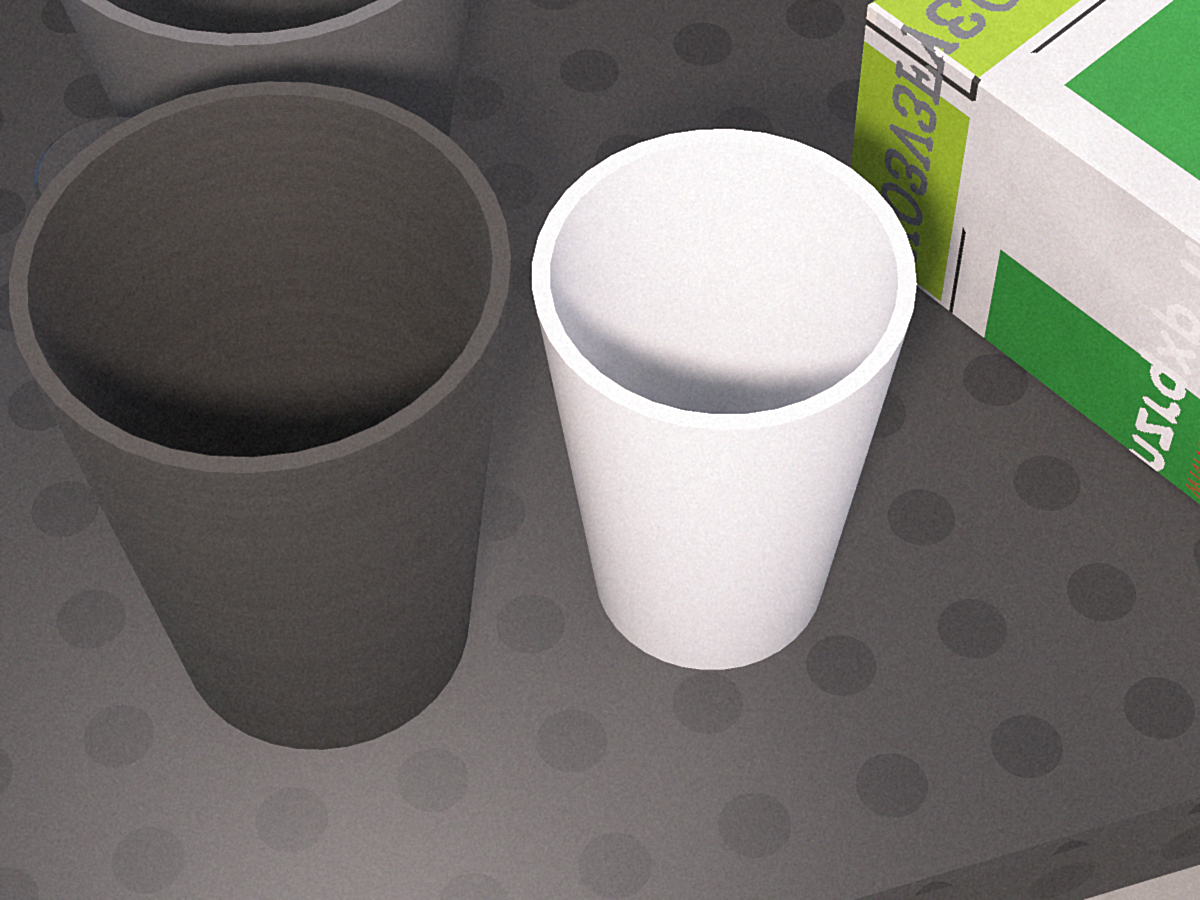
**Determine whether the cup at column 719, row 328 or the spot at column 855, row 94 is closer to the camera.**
The nearer one is the cup at column 719, row 328.

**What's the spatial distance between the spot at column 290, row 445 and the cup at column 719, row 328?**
8.8 centimetres or so.

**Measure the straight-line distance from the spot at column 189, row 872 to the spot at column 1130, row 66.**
Close to 23.7 centimetres.

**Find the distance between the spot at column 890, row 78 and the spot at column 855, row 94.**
They're about 7.2 centimetres apart.

